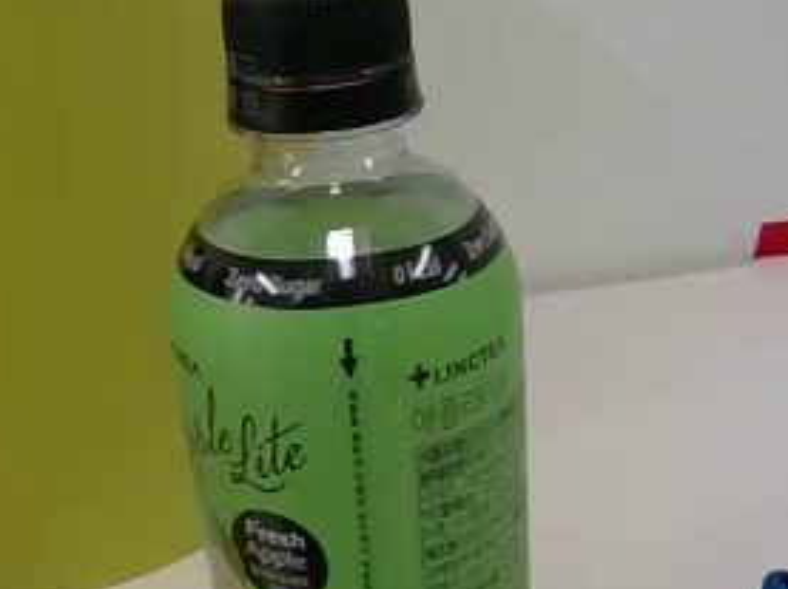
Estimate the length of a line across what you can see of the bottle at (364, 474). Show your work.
Real span ≈ 5.8 cm
Edge pixels: (194, 479), (524, 471)
Apparent span = √((524 - 194)² + (479 - 471)²) = 330 px
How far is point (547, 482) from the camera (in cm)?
40.2
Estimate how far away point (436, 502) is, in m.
0.184
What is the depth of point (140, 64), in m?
0.311
